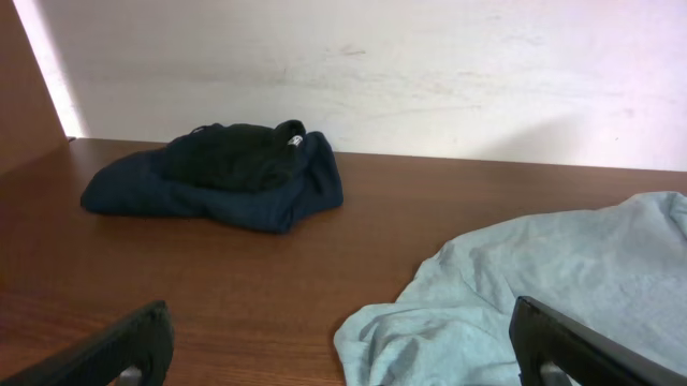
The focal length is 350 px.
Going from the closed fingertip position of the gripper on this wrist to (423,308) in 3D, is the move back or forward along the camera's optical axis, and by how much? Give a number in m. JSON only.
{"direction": "forward", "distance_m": 0.208}

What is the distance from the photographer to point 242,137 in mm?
518

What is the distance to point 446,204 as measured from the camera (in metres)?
0.478

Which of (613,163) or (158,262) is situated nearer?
(158,262)

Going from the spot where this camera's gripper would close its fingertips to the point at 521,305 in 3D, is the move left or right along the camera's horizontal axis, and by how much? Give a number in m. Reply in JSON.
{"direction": "right", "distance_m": 0.047}

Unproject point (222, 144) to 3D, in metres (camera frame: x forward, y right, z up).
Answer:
(0.499, -0.174, 0.071)

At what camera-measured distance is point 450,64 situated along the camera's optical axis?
1.781 ft

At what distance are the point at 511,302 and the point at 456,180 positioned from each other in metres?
0.257

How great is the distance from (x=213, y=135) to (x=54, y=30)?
33.8 cm

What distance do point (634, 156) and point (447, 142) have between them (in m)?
0.318

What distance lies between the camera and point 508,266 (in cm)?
36.3

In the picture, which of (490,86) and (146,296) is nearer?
(146,296)

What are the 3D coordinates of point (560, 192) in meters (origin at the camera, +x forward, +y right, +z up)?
(0.516, 0.323, 0.002)

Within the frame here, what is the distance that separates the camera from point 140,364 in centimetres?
8.1

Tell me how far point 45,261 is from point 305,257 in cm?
26.9

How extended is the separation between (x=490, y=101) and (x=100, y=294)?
1.897ft

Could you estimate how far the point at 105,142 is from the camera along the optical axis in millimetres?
643

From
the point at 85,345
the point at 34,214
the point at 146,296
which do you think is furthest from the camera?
the point at 34,214

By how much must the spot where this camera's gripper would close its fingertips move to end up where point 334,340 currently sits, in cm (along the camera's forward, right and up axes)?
(18.4, -0.7, -8.4)

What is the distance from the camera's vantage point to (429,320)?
0.293 m

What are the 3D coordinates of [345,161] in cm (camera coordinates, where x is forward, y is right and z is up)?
(59.2, 0.1, 5.5)

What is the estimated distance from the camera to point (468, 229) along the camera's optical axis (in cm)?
42.7

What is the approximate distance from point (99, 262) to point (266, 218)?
0.578ft

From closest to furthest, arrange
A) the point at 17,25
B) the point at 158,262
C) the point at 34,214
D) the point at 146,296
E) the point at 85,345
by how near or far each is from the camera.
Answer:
the point at 85,345, the point at 146,296, the point at 158,262, the point at 34,214, the point at 17,25

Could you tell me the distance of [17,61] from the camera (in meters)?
0.554

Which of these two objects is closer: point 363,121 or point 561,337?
point 561,337

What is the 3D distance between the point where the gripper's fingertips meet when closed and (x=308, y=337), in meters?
0.211
